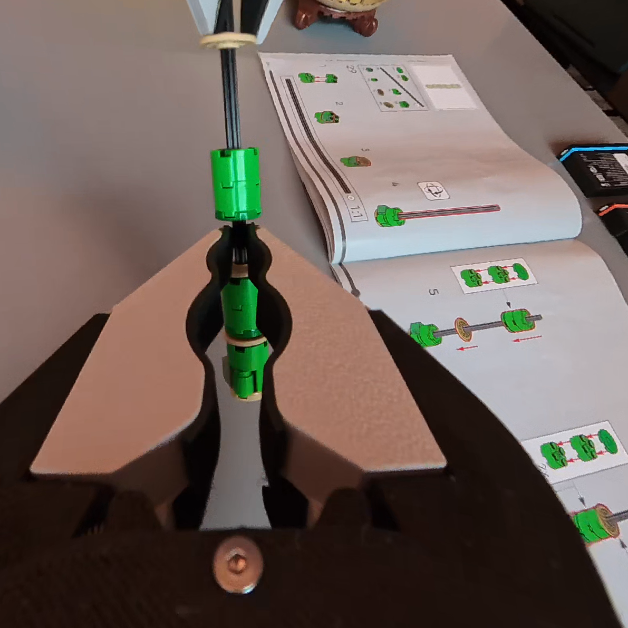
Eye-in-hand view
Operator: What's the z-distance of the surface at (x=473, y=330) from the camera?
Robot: approximately 25cm
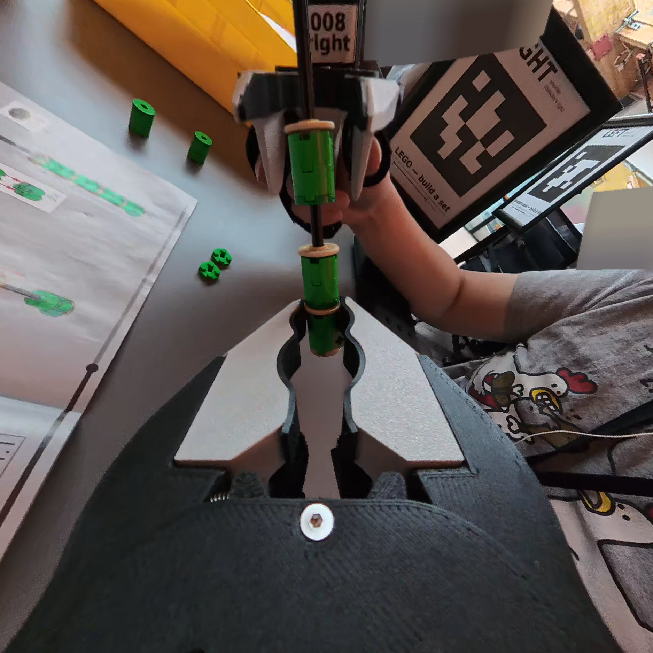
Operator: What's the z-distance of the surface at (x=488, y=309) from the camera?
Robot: approximately 39cm
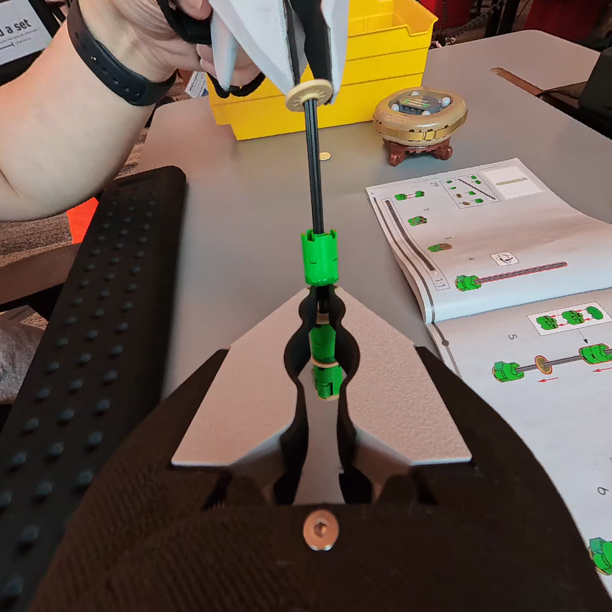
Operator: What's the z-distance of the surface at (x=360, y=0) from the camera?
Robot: approximately 49cm
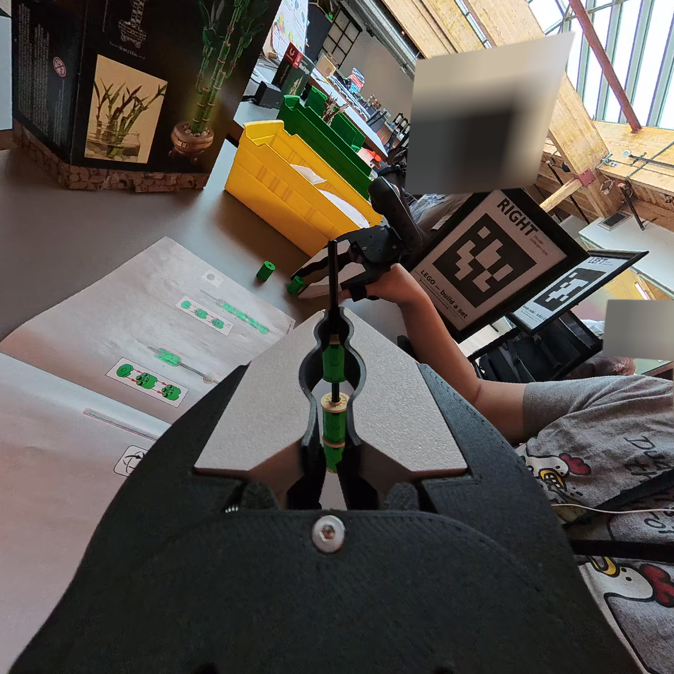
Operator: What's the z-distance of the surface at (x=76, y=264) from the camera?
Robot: approximately 23cm
